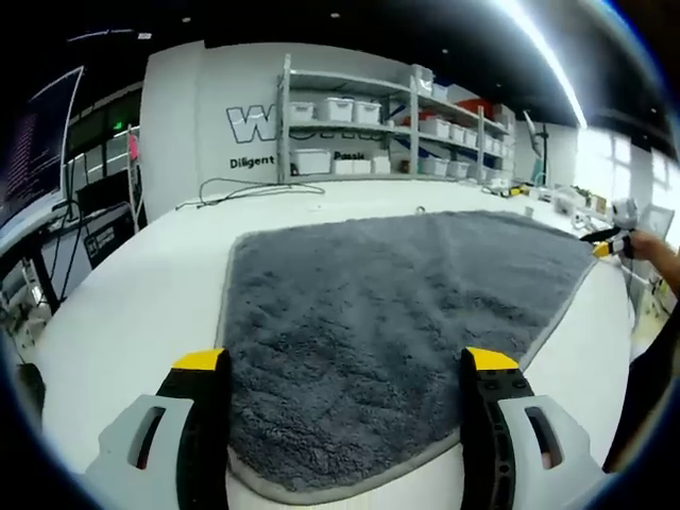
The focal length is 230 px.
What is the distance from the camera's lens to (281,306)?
16.6cm

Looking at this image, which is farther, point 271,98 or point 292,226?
point 271,98

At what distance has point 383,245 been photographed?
0.279 m

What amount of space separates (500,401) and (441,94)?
3.498m

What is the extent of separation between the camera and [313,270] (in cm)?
22.0

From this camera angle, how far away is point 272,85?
206.3 cm

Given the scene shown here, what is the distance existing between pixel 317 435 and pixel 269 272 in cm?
16.6

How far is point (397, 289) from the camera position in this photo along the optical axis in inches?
7.39

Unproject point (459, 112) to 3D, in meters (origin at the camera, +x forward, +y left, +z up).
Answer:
(2.586, -1.744, 2.141)

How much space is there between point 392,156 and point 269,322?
326.5 cm

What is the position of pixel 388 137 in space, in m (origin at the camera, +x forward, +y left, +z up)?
(2.857, -0.626, 1.646)

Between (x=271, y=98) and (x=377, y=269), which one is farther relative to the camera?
(x=271, y=98)

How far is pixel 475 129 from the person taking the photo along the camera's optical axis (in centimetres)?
323.0

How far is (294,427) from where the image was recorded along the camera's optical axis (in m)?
0.076

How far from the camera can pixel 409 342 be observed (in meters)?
0.131

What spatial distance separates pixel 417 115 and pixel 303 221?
8.575 ft

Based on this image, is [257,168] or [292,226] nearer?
[292,226]

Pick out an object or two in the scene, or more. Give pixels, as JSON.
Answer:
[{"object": "counter", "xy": [137, 308]}]
